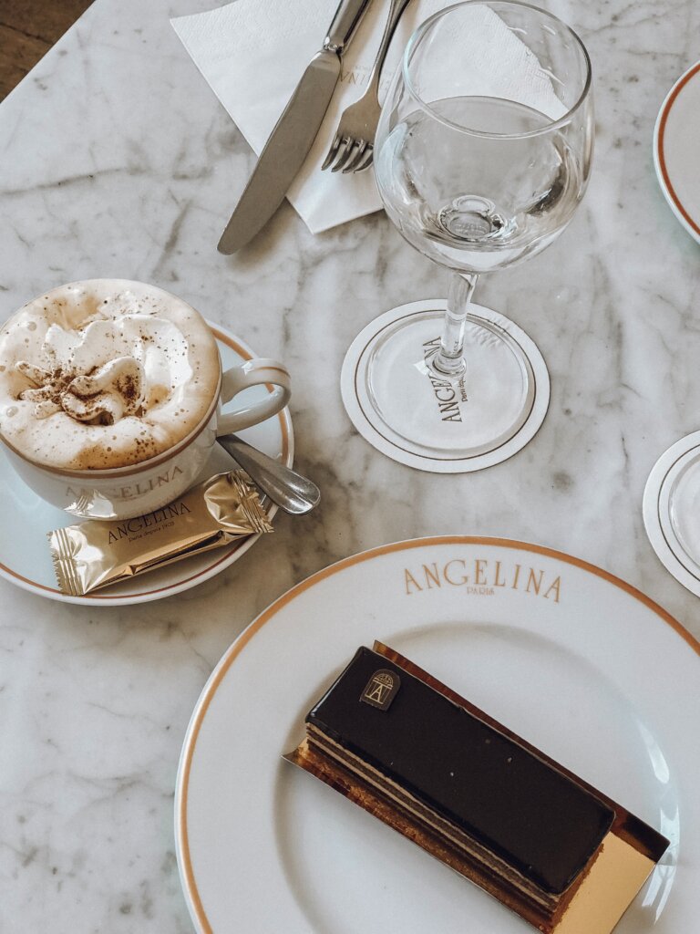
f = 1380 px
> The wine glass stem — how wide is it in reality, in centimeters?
0.9 cm
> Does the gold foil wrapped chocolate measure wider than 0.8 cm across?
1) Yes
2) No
1
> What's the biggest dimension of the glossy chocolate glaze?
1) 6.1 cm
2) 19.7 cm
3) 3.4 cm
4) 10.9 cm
4
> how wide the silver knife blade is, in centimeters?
1.9 cm
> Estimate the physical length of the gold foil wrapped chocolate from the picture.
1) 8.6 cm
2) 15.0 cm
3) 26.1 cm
1
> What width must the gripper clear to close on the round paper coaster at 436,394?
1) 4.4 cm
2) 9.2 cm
2
